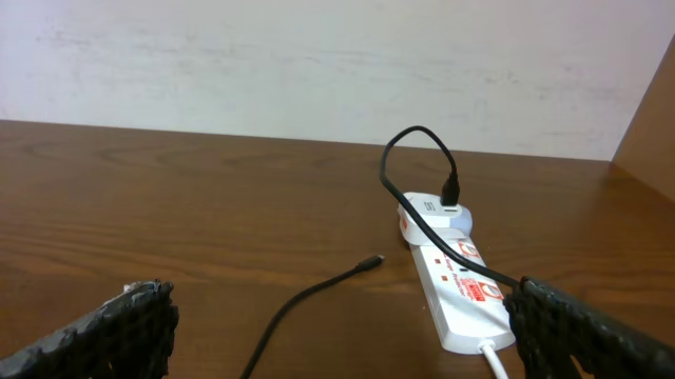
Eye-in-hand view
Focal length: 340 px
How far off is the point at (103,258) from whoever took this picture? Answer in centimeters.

33.6

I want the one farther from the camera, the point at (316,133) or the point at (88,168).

point at (316,133)

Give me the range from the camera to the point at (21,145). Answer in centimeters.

53.3

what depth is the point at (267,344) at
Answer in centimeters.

26.8

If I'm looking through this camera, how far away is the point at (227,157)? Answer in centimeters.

53.9

